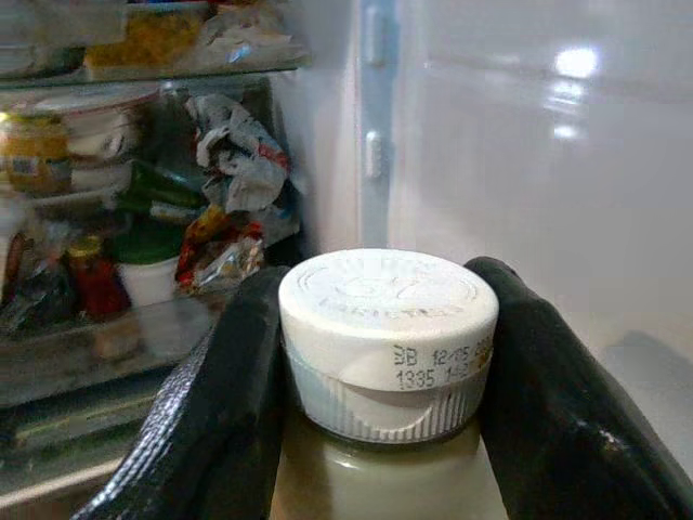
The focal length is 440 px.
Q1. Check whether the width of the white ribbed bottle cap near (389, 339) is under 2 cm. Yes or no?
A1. no

